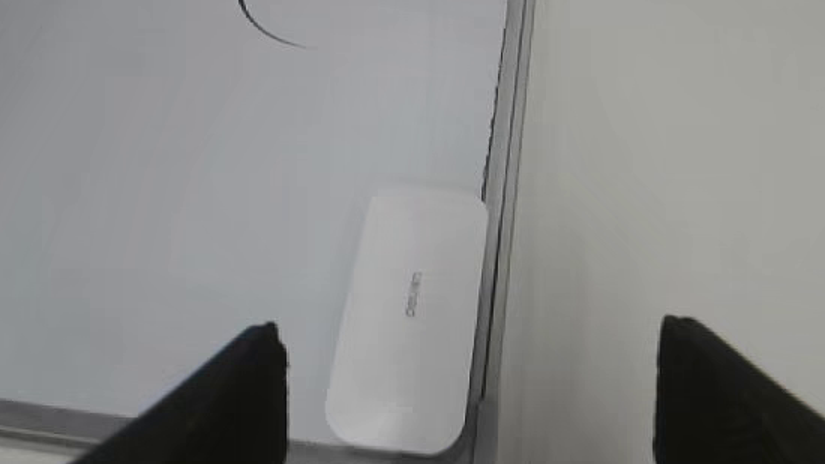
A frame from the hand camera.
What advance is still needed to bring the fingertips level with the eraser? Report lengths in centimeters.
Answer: ~20.2cm
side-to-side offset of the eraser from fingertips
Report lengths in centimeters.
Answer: Left 2.6cm
